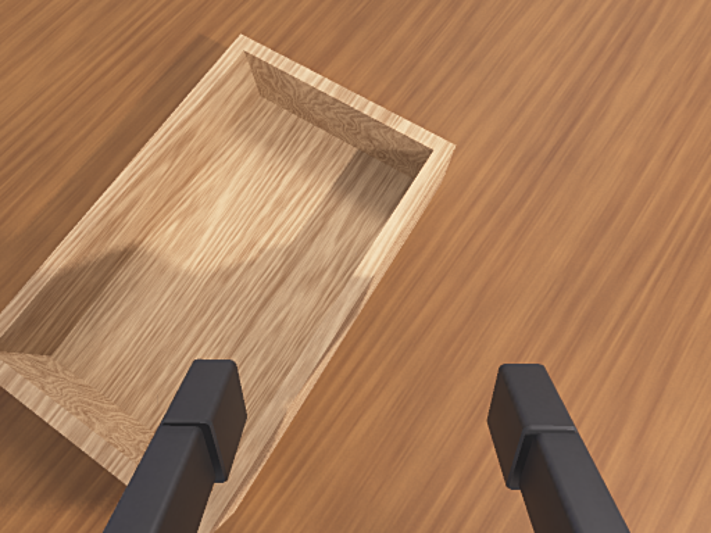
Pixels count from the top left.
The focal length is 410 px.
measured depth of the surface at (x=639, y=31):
20.3 cm
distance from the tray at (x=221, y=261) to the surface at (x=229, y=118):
6.5 cm
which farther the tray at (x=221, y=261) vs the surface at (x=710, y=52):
The surface at (x=710, y=52)
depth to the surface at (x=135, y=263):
17.2 cm
